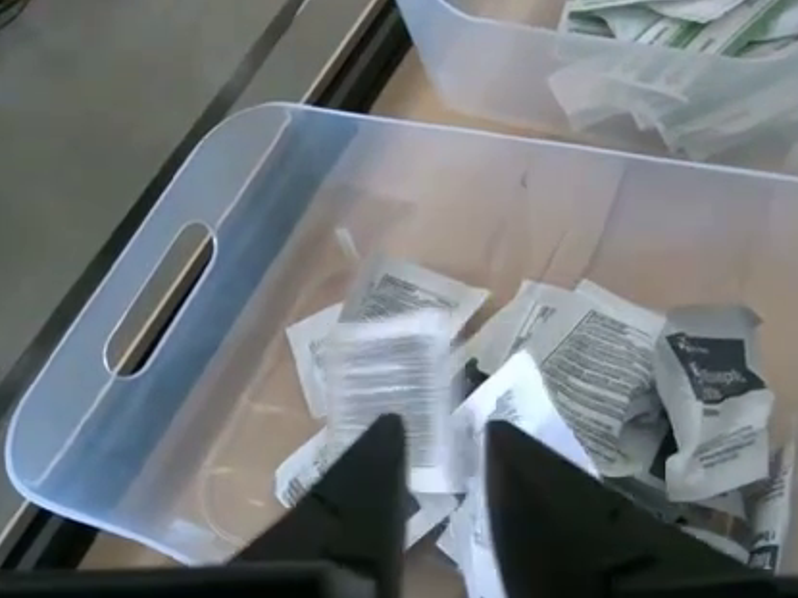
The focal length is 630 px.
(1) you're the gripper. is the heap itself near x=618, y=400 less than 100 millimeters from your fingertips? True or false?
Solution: true
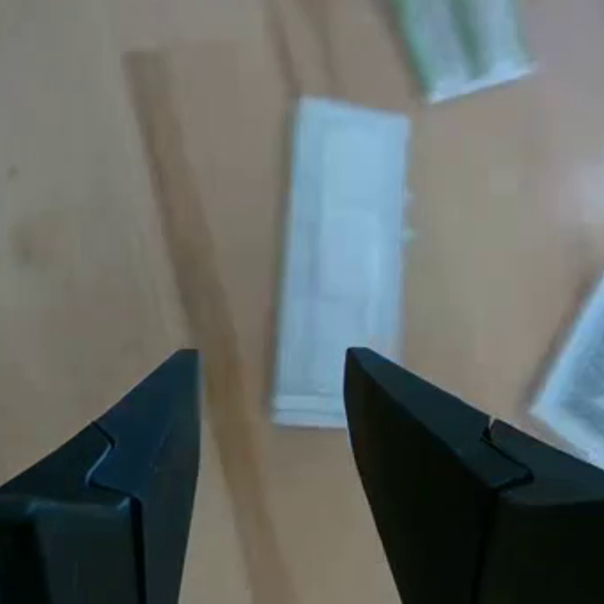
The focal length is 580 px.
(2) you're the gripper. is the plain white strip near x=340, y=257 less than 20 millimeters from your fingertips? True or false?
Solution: false
